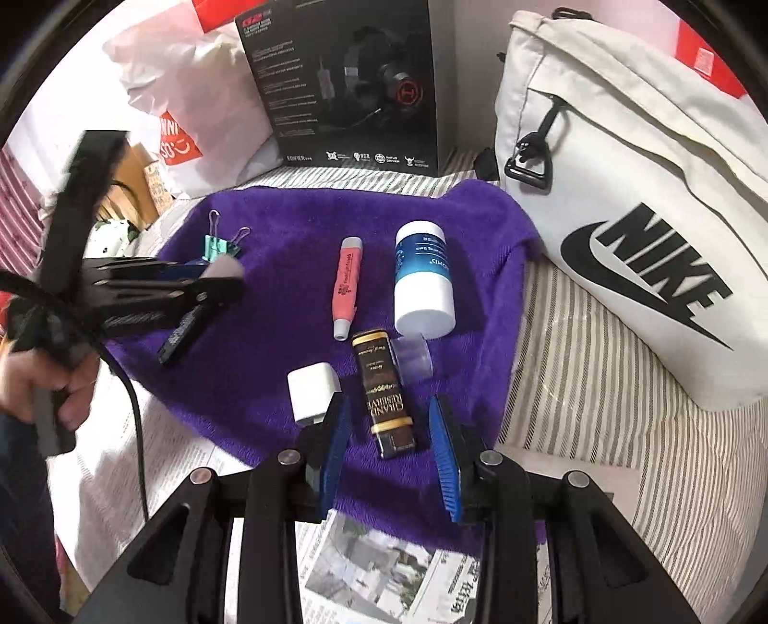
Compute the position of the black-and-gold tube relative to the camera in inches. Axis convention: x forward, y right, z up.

(6.4, -0.1, -1.4)

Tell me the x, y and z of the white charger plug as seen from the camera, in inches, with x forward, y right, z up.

(6.0, -1.6, -1.3)

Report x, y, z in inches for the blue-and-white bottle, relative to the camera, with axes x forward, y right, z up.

(6.7, 0.8, 1.1)

